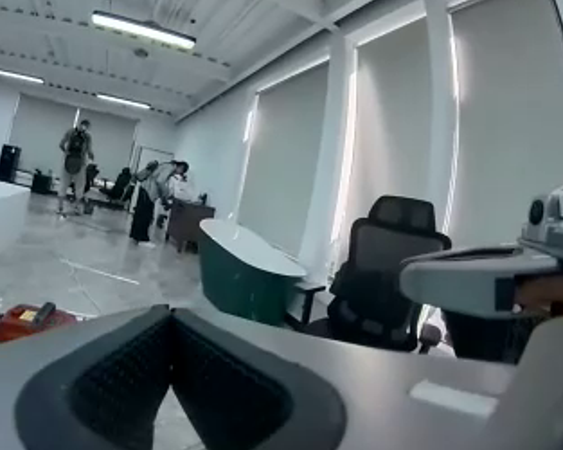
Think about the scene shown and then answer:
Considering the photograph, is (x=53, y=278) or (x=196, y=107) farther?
(x=196, y=107)

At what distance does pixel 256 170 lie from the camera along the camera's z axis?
3622 millimetres

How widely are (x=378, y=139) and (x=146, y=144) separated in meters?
3.809

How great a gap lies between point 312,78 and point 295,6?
929mm

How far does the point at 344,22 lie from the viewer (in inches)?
90.43

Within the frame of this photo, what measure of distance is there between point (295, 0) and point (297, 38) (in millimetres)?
610

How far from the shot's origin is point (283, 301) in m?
2.144

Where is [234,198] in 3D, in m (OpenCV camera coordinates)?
(-0.650, -0.367, 3.891)

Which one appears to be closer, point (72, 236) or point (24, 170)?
point (72, 236)

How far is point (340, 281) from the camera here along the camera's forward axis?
1.602 m

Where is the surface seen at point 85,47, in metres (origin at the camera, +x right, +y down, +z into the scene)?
(-2.772, -2.722, 2.789)

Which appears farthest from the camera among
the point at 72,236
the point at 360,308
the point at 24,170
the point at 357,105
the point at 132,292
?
the point at 24,170

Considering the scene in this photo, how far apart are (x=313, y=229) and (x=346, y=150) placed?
2.428 ft

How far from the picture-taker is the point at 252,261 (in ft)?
7.960

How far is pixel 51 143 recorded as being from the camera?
3404mm

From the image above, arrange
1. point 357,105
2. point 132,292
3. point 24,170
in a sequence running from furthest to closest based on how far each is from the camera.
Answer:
point 24,170
point 357,105
point 132,292

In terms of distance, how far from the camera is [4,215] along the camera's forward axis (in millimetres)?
1466

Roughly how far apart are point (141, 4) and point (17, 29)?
90.08 inches

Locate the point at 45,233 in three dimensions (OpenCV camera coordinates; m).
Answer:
(-2.806, 0.218, 2.489)

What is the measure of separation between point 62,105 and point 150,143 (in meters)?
1.832

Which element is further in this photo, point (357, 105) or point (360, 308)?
point (357, 105)

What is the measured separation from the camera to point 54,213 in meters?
3.578

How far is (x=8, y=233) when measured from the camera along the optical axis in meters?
1.616
